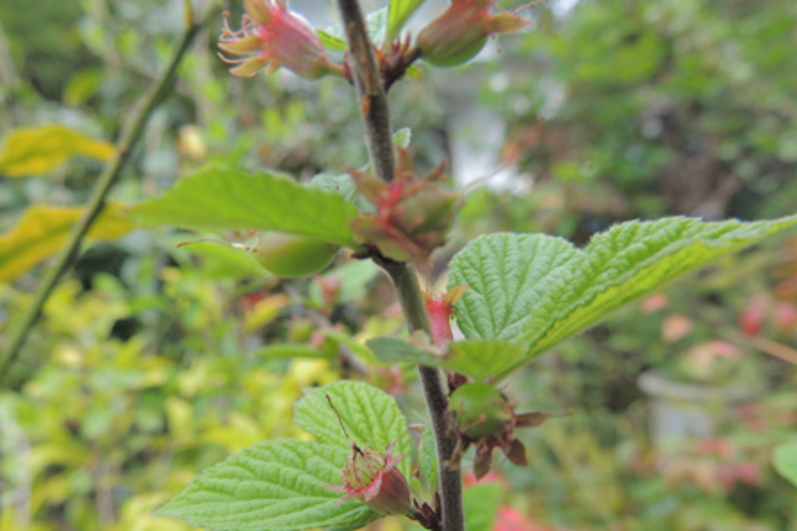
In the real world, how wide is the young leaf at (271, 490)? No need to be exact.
1 cm.
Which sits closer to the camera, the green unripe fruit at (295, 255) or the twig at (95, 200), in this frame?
The green unripe fruit.
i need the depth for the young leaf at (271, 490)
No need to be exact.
8 cm.
